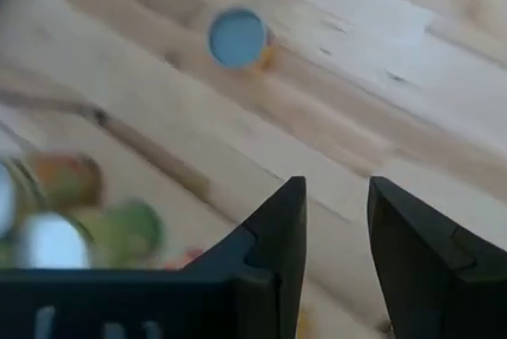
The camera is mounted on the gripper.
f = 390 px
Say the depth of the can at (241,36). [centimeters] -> 40.0 cm
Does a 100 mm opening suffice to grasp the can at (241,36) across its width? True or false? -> True
